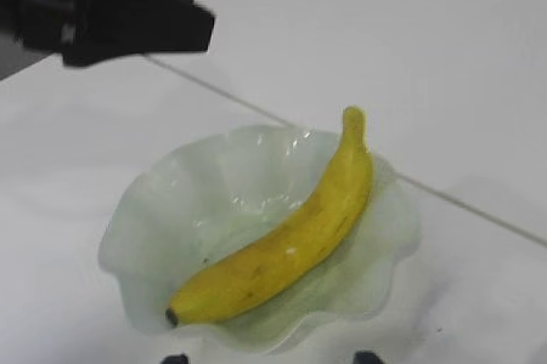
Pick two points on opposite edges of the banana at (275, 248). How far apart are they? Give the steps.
Real span ≈ 17.2 cm
Opposite edges: (208, 322), (368, 149)
Span in pixels = √((368 - 208)² + (322 - 149)²) = 236 px
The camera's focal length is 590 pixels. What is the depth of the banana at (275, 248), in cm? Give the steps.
Depth = focal length · real span / span in pixels = 590 · 17.2 / 236 = 43.0 cm
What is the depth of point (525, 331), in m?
0.40
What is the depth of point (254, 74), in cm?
66.2
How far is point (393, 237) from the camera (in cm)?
42.3
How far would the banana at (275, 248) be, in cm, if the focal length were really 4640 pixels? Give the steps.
Depth = focal length · real span / span in pixels = 4640 · 17.2 / 236 = 338.2 cm
